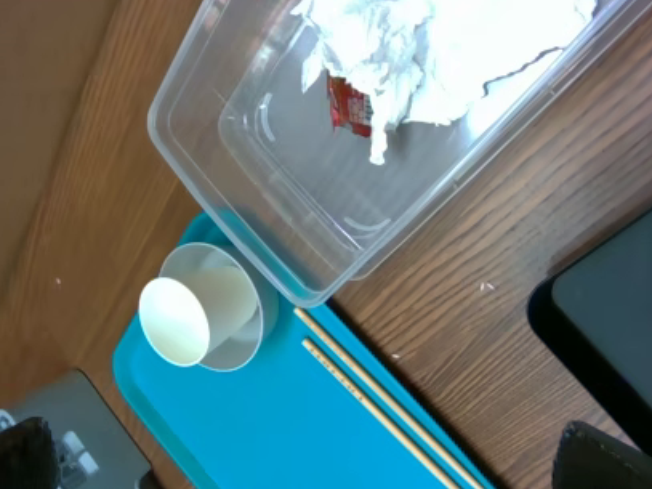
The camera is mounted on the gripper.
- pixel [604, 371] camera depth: 35.7 centimetres
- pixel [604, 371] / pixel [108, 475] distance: 55.1 centimetres
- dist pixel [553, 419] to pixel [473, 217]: 16.0 centimetres
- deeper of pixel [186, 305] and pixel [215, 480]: pixel [215, 480]
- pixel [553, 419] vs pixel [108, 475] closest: pixel [553, 419]
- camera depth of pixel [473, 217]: 38.0 centimetres
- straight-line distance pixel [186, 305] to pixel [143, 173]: 19.2 centimetres
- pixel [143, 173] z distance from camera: 53.6 centimetres
